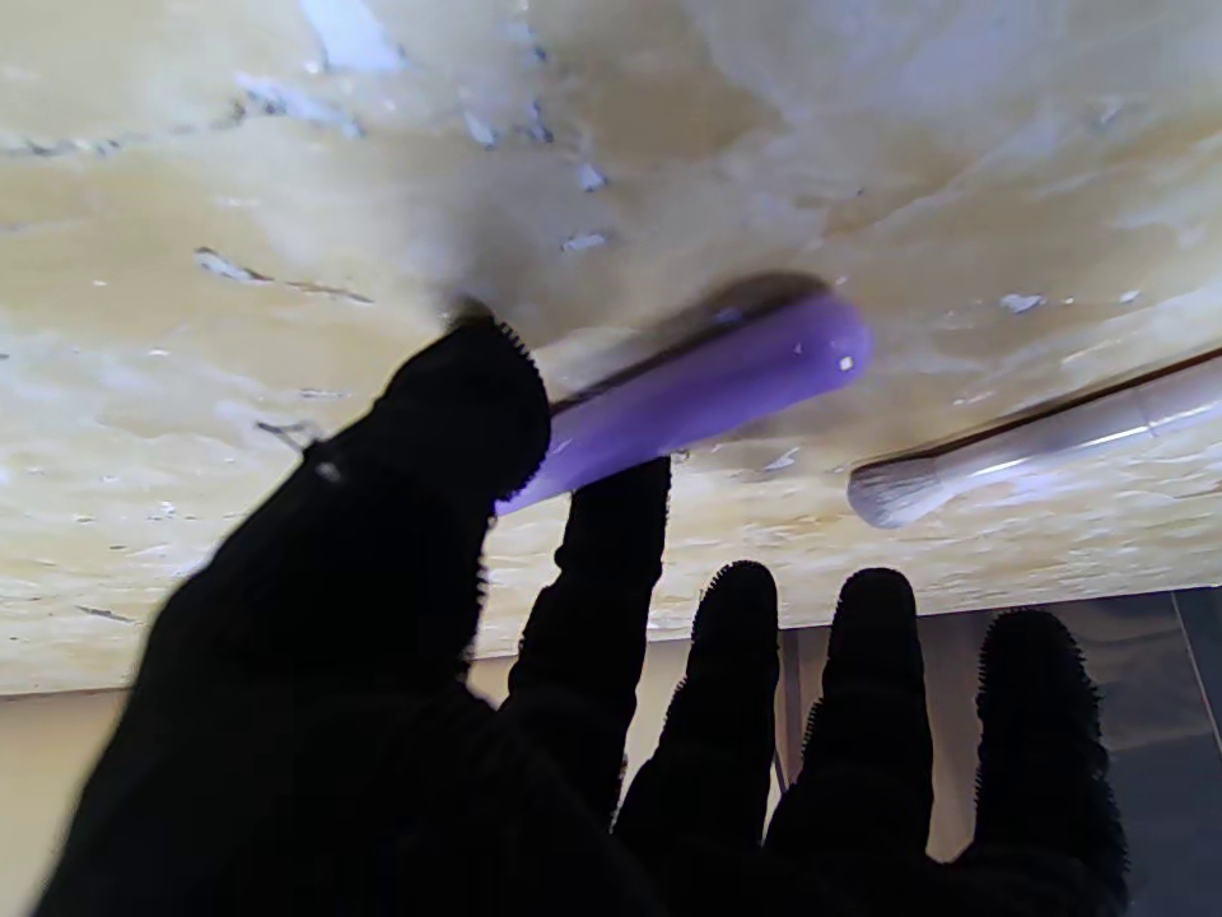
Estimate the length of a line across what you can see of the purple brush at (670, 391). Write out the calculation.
True size ≈ 1.6 cm
Endpoints: (655, 358), (693, 442)
Size in the image = √((693 - 655)² + (442 - 358)²) = 92 px
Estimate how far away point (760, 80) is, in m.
0.072
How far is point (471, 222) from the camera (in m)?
0.088
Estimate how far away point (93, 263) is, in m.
0.089
